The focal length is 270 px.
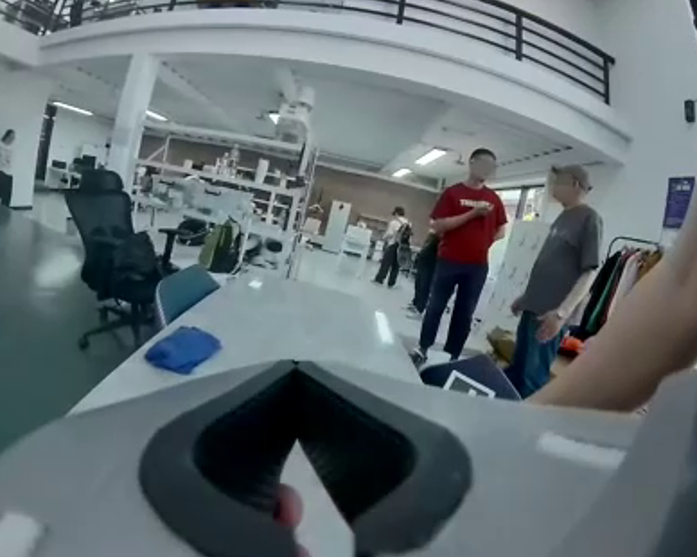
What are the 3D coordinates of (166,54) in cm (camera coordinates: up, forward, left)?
(220.7, 170.6, 174.7)

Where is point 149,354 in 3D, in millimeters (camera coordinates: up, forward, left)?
(-172, 456, 388)

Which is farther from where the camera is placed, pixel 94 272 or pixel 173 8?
pixel 173 8

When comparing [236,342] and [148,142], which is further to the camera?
[148,142]

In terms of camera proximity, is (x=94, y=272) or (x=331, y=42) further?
(x=331, y=42)

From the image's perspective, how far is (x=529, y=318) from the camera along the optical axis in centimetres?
155.2

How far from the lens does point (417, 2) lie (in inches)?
70.68

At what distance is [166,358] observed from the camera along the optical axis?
0.468m

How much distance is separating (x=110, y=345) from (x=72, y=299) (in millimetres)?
713

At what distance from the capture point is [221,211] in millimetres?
2207

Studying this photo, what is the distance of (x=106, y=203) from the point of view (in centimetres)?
123.5

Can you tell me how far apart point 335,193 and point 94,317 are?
168.76 inches

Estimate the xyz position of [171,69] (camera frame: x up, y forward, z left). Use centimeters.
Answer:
(277.7, 241.7, 228.9)

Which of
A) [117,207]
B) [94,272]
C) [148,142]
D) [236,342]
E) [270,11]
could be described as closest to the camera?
[236,342]

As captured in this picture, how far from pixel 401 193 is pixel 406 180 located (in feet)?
0.836

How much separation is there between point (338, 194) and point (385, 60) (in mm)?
3154

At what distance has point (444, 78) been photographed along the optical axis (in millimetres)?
1860

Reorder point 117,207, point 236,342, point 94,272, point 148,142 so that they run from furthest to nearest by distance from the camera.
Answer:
point 148,142
point 117,207
point 94,272
point 236,342

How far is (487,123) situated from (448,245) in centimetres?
196.7

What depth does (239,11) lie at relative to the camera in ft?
5.006

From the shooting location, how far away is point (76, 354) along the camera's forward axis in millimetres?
1039

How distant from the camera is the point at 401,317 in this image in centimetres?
362.6

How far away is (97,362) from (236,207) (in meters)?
1.737
